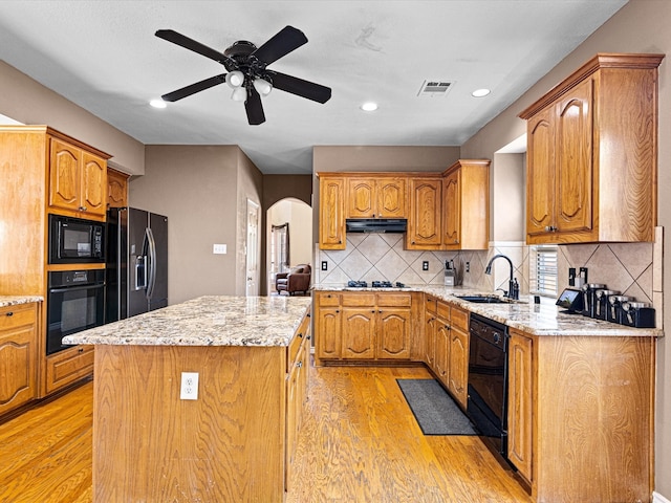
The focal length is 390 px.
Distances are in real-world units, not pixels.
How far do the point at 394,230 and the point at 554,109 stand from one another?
2.40 meters

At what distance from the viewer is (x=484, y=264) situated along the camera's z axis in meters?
4.05

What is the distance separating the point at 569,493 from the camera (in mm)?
1893

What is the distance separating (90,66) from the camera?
9.52ft

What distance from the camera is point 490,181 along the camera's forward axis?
12.9ft

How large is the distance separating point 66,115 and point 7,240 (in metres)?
1.29

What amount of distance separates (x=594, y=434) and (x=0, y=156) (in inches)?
170

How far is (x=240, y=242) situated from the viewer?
5145 mm

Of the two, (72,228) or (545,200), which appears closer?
(545,200)

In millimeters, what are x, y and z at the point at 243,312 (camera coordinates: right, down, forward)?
(-538, 359, 2279)

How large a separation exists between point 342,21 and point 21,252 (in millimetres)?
2901

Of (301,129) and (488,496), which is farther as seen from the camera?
(301,129)

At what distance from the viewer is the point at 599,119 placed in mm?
1909

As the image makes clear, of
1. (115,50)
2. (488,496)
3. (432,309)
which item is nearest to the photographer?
(488,496)

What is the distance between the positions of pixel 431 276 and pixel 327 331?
1526 mm

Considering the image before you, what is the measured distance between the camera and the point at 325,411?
9.94 ft

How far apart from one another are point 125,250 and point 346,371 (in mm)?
2588

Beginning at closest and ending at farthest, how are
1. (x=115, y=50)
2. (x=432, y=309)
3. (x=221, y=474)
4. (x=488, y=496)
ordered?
(x=221, y=474) → (x=488, y=496) → (x=115, y=50) → (x=432, y=309)

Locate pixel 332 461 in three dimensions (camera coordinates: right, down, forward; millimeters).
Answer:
(-16, 1245, 2303)

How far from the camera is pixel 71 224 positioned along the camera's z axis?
3.31m

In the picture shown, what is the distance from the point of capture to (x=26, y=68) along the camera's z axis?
2.96 metres

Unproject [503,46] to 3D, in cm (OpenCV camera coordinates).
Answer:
(112, -136, 258)

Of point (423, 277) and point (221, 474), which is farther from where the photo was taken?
point (423, 277)
